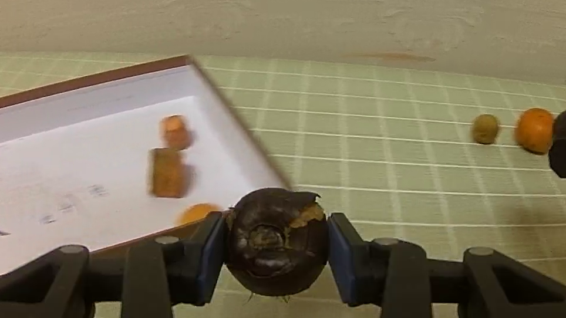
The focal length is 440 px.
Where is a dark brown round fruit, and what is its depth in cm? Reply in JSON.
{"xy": [274, 249], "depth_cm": 13.1}
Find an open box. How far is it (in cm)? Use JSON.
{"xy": [103, 151], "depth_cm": 34.7}
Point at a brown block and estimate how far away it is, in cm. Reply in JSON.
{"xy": [168, 171], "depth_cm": 29.4}
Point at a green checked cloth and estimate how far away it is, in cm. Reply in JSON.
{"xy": [407, 166], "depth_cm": 34.4}
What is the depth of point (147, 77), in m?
0.394
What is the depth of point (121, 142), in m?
0.360
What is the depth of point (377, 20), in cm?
48.9
